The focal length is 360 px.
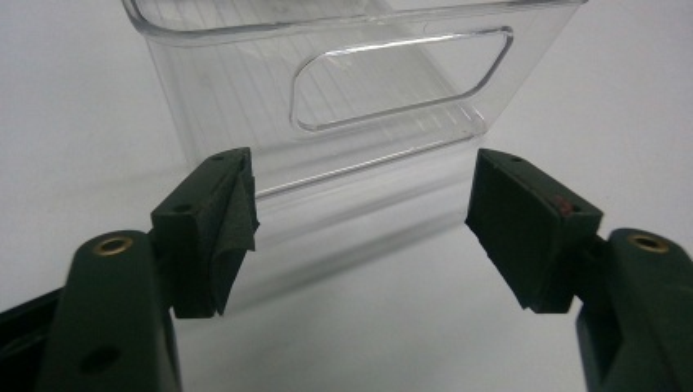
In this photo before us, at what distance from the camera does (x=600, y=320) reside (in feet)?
0.230

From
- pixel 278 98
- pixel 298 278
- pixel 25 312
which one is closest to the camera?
pixel 25 312

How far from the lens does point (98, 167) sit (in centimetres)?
14.6

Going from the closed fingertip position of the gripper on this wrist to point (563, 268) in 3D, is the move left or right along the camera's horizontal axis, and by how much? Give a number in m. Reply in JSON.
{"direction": "right", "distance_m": 0.044}

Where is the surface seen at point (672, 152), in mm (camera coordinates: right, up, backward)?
(206, 28, -223)

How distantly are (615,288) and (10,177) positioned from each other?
0.642ft

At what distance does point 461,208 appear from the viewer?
0.170 meters

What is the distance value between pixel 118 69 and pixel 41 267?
10.3 centimetres

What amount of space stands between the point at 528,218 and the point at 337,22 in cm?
7.0

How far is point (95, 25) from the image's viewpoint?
189 millimetres

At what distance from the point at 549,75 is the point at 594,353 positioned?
22.9 cm

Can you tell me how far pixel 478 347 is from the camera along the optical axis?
137 mm

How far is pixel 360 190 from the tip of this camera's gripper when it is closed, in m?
0.057

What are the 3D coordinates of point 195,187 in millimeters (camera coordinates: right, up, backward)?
(-35, 2, -82)

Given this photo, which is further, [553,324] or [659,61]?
[659,61]

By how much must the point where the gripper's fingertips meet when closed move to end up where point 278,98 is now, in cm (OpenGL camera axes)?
(-2.7, 2.8, -0.9)

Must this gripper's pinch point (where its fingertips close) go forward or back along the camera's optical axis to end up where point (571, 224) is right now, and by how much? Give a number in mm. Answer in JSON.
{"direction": "back", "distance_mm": 33}

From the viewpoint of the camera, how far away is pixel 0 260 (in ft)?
0.397

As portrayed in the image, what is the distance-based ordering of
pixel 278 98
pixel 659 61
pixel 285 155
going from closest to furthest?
pixel 278 98 → pixel 285 155 → pixel 659 61

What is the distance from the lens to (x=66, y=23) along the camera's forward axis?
18.6cm

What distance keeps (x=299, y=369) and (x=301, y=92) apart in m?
0.134

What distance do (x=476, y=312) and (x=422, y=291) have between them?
2.4 cm

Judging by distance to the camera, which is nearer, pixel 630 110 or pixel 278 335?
pixel 278 335

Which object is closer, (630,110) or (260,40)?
(260,40)

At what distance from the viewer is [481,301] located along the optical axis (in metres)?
0.147

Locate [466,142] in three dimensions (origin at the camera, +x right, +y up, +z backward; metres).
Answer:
(0.066, 0.029, -0.194)

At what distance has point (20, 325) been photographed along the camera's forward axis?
0.061 meters
